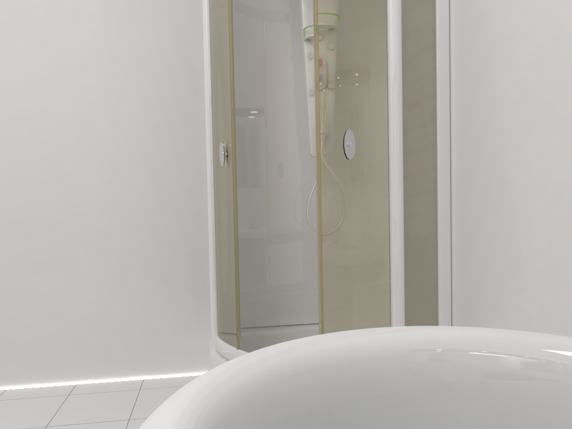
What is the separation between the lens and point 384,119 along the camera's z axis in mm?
1793

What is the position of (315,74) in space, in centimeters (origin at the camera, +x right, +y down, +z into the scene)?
(11, -51, 179)

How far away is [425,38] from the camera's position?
182cm

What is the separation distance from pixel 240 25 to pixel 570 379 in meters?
2.23

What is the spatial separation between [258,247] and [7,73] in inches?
59.5

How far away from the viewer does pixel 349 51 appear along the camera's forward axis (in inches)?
69.9

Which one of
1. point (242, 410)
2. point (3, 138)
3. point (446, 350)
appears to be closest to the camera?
point (242, 410)

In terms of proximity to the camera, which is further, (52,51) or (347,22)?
(52,51)

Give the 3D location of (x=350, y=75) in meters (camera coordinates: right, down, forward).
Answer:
(0.23, -0.50, 1.78)

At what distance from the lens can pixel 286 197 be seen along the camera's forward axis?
2.64 m

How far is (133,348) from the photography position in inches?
101

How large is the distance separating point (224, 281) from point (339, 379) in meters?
1.23

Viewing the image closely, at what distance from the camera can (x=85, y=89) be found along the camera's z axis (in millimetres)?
2491

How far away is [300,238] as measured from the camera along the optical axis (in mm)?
2662

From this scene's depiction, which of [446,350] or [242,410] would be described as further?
[446,350]

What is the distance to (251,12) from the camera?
2576mm

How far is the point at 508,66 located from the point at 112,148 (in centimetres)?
186

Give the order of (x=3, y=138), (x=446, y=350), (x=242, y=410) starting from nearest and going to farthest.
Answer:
(x=242, y=410)
(x=446, y=350)
(x=3, y=138)

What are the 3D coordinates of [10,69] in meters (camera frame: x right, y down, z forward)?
(-1.35, -0.71, 2.43)

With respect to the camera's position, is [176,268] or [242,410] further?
[176,268]

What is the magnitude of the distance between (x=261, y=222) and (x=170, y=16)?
1158mm

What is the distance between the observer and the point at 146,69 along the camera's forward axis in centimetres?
253

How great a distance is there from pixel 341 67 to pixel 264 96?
0.89 m
